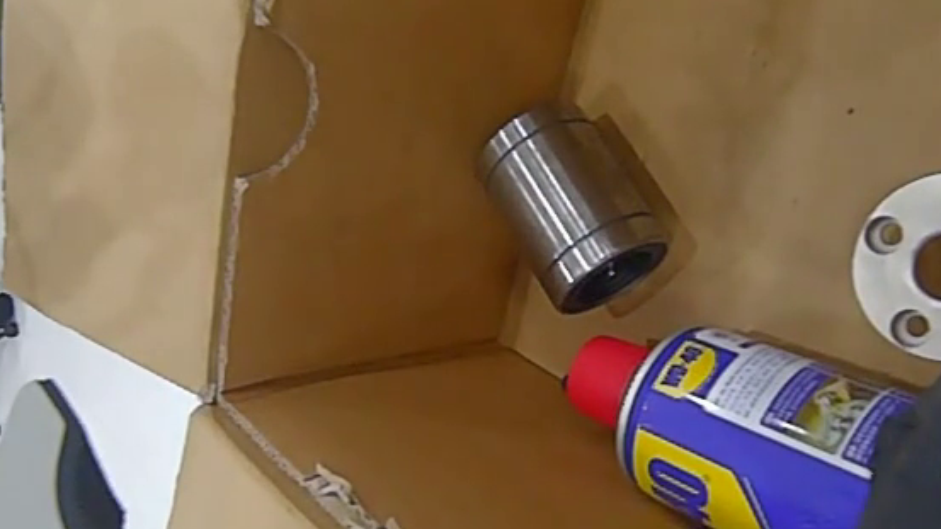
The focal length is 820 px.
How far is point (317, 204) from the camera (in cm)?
31.6
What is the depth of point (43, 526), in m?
0.097
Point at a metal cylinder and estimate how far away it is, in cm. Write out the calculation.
Position in the image: (550, 172)
Edge pixels: (513, 117), (623, 289)
Size in the image = √((623 - 513)² + (289 - 117)²) = 204 px
Actual size ≈ 8.2 cm
Depth = focal length · actual size / size in the image = 820 · 8.2 / 204 = 33.0 cm
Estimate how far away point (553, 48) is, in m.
0.349
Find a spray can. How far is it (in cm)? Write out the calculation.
Position in the image: (747, 434)
Edge pixels: (683, 512), (761, 342)
Size in the image = √((761 - 683)² + (512 - 342)²) = 187 px
Actual size ≈ 6.2 cm
Depth = focal length · actual size / size in the image = 820 · 6.2 / 187 = 27.2 cm
